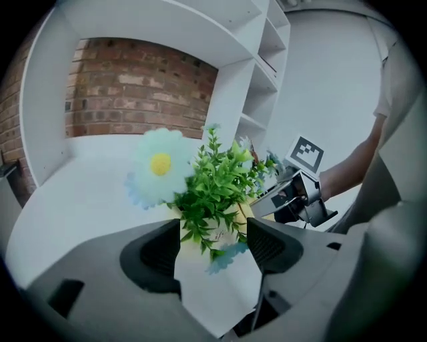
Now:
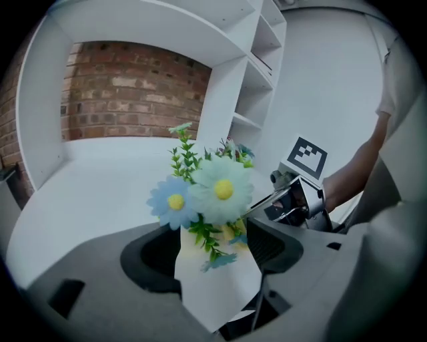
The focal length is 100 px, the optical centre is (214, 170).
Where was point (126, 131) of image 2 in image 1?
[132, 129]
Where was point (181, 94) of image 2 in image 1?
[187, 93]
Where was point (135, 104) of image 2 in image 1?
[142, 102]
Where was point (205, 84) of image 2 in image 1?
[211, 84]
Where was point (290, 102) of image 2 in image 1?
[294, 104]
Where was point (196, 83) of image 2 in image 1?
[202, 83]
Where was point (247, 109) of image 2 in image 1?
[252, 110]
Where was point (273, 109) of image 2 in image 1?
[278, 110]
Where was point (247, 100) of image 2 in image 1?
[252, 101]
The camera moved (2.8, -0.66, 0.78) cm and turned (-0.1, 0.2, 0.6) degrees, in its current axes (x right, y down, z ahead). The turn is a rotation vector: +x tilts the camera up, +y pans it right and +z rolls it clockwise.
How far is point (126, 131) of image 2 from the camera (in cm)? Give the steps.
In image 1: (132, 129)
Lens distortion: too large to triangulate
Estimated depth ≈ 39.7 cm
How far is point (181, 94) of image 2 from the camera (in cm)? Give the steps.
In image 1: (187, 93)
Lens distortion: too large to triangulate
Estimated depth ≈ 47.1 cm
